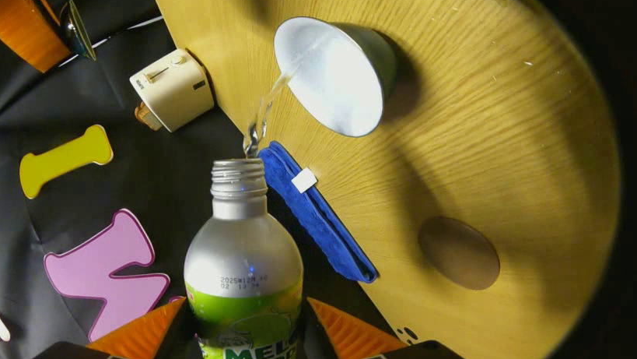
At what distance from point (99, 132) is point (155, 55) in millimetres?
268

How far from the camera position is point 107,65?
38.2 centimetres

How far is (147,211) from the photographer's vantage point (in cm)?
38.2

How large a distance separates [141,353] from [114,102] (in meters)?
0.666

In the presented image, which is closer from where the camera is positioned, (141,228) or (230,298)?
(230,298)

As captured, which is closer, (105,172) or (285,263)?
(285,263)

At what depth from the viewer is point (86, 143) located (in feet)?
1.233

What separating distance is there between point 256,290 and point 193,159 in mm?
433

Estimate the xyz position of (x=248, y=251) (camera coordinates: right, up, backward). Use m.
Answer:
(-0.028, -0.034, -0.096)

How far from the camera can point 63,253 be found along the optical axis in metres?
0.277

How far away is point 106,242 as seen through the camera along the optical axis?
12.76 inches

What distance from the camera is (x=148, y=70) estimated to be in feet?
1.170

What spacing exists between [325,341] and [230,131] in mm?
492

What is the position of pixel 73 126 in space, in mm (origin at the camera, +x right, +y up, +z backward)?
(-583, 170, -377)

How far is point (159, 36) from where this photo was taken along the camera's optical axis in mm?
435

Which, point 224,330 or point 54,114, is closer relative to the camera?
point 224,330

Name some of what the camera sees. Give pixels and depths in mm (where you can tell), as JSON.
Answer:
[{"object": "desk", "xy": [496, 126]}, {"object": "open white cup", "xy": [337, 75]}, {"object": "tilted bottle", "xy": [245, 281], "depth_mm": 89}]

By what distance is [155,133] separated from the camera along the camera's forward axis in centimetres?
43.5
